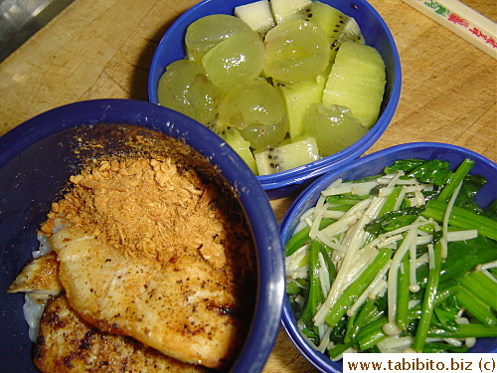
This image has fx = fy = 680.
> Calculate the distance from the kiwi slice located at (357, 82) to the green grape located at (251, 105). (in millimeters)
around 42 mm
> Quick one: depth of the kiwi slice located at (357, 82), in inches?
around 10 in
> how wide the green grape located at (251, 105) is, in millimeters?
around 24 mm
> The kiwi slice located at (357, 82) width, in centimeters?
around 2 cm
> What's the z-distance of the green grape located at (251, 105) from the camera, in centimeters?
around 24 cm
